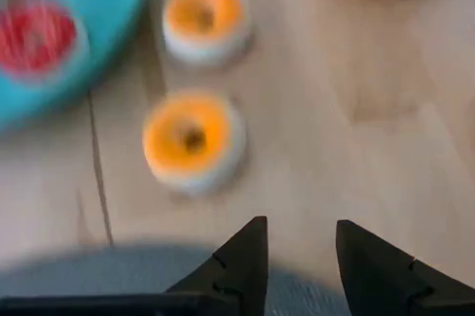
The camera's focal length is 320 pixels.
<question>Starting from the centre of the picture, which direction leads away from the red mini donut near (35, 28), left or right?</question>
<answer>Right.</answer>
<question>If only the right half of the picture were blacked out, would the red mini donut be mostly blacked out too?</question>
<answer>No.</answer>
